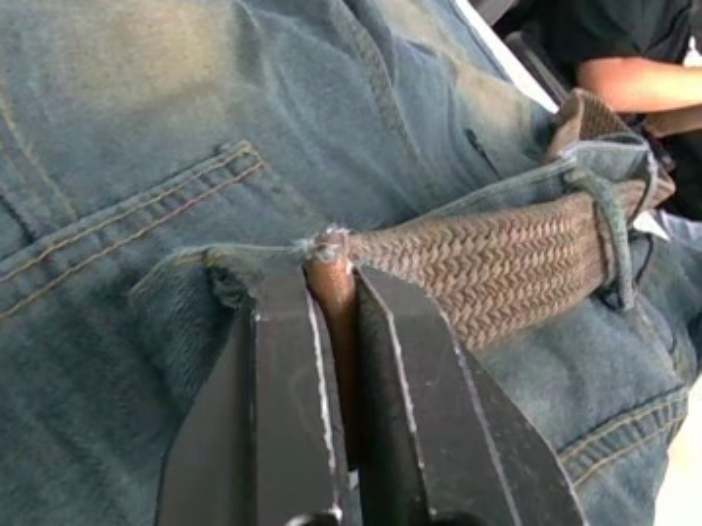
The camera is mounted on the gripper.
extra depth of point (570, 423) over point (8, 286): 8.9 cm.
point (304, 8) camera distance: 29.2 cm.
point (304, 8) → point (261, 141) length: 9.9 cm.
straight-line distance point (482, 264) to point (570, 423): 5.7 cm.
